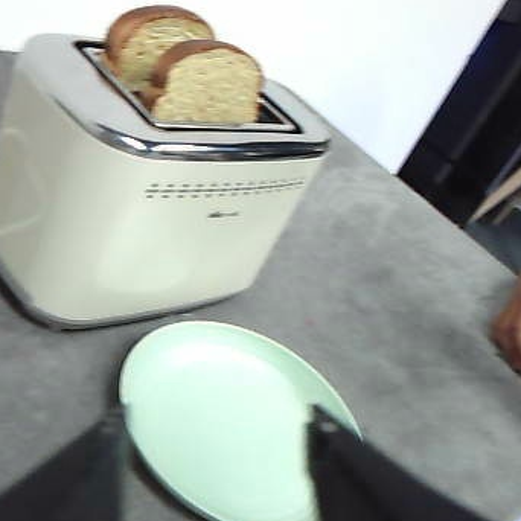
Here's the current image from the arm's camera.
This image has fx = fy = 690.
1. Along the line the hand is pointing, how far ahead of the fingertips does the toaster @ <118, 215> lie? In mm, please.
338
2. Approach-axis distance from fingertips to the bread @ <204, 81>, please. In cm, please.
39.9
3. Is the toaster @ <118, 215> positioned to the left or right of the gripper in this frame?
left
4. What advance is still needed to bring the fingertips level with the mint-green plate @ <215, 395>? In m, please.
0.363
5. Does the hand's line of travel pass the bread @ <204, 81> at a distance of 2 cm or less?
nope
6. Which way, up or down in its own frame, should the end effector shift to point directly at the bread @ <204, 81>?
up
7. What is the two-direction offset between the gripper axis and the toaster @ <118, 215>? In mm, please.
left: 68 / down: 45
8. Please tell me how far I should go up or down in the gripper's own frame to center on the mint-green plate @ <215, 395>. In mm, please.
down: 196
